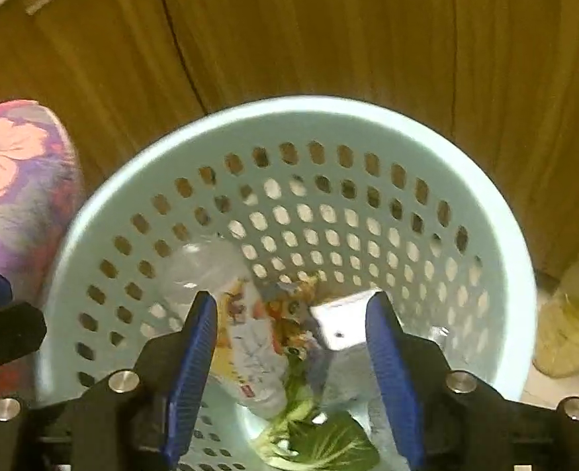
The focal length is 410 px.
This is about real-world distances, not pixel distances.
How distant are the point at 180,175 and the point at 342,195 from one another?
0.390 feet

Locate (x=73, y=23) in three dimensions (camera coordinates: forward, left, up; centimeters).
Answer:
(54.6, 36.5, 34.7)

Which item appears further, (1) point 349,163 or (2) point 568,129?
(2) point 568,129

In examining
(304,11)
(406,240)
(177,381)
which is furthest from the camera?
(304,11)

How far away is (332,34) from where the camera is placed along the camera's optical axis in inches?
23.60

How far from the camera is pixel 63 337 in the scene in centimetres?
20.9

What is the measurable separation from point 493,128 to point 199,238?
1.522 feet

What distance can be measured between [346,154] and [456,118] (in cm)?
39.5

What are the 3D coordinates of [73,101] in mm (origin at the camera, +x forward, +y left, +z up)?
(620, 383, 231)

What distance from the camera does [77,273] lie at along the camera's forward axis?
235mm

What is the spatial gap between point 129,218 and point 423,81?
48.1cm

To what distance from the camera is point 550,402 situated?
2.114 ft

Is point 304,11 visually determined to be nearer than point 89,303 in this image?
No

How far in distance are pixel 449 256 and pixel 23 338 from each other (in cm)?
22.5

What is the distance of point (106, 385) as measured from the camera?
0.076 metres

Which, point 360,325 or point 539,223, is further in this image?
point 539,223

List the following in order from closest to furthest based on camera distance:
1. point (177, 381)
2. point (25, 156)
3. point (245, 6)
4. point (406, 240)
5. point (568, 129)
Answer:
point (177, 381)
point (25, 156)
point (406, 240)
point (568, 129)
point (245, 6)

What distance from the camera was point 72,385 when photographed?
0.195 meters

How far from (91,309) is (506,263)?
0.242 metres

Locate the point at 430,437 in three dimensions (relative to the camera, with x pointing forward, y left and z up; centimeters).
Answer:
(6.8, -2.7, -3.9)

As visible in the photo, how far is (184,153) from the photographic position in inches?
10.79

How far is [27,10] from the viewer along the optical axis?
470 mm

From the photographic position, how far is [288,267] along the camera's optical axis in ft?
1.230
